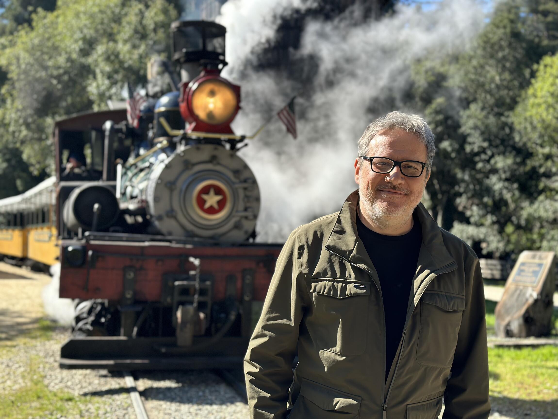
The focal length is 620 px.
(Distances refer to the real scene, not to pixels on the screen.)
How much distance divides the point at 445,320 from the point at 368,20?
1274 centimetres

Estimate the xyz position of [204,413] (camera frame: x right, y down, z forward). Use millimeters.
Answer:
(-540, 1477, 4469)

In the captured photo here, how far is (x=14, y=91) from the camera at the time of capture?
76.4 feet

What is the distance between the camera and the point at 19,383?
5246 mm

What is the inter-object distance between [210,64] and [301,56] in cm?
751

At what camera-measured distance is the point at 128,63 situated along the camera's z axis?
19594 mm

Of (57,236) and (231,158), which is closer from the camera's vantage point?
(231,158)

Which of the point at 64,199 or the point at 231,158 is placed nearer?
the point at 231,158

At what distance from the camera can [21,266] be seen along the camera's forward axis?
20578mm

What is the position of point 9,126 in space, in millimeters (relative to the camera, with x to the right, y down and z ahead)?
(-11257, -3471, 25688)

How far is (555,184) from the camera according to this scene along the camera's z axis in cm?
1495

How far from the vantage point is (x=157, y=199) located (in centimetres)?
555

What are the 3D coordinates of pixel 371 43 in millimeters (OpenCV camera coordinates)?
(2122, -3814, 14156)

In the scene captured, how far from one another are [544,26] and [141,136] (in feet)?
82.5

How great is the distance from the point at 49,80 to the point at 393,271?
22490 millimetres

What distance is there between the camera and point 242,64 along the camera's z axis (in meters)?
11.7

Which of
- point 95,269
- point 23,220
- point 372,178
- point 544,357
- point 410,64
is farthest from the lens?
point 23,220

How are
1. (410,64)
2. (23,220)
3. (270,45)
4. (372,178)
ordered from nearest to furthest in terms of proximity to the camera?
(372,178), (270,45), (410,64), (23,220)

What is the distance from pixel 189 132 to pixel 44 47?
19.2 metres

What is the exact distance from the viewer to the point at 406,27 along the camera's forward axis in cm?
1495

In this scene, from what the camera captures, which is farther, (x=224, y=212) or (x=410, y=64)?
(x=410, y=64)

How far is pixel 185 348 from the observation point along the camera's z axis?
206 inches

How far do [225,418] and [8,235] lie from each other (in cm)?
1967
